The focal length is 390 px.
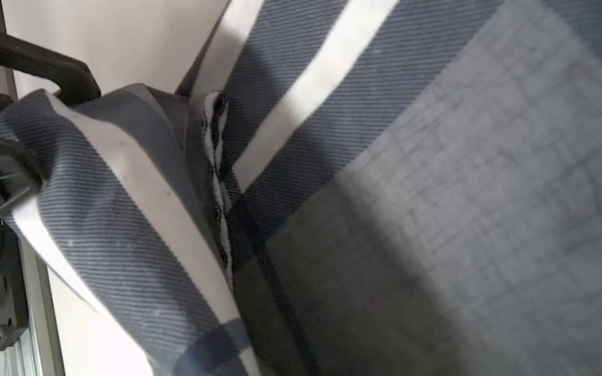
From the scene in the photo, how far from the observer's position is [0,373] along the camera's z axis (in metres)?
0.325

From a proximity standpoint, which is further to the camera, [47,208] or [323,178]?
[323,178]

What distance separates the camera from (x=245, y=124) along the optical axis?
0.153 meters

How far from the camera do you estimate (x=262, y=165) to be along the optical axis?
0.146 m

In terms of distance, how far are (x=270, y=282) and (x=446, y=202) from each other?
2.59 inches

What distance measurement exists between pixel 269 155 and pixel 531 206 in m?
0.082

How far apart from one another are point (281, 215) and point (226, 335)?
53 millimetres

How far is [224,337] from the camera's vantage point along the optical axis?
94mm

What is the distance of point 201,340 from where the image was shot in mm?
92

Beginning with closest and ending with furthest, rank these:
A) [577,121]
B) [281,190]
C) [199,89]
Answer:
[577,121] < [281,190] < [199,89]

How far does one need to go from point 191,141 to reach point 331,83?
6.2cm

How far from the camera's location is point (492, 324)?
0.100m

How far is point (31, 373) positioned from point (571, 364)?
1.157ft

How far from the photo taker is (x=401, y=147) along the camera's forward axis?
0.382ft

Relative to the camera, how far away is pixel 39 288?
0.292 metres

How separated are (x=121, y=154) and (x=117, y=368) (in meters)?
0.155

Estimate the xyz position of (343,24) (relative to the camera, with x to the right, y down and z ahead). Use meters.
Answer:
(0.012, -0.047, 0.129)

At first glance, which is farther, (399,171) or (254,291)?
(254,291)

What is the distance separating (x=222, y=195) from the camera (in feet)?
0.506

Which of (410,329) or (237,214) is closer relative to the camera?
(410,329)

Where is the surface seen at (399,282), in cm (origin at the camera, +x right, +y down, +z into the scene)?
(2.8, 2.6, 11.3)

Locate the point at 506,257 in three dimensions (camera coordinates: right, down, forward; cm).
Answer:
(4.9, 1.6, 10.0)

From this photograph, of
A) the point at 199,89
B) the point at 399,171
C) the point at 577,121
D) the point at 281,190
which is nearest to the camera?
the point at 577,121
